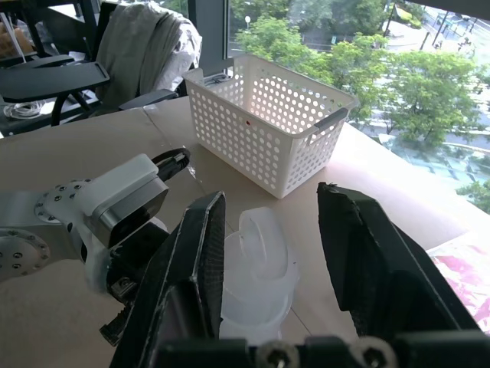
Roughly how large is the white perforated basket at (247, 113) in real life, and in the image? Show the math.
Real size ≈ 27.2 cm
Edges: (186, 83), (331, 155)
Size in the image = √((331 - 186)² + (155 - 83)²) = 162 px
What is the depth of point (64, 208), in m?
0.217
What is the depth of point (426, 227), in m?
0.441
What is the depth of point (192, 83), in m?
0.474
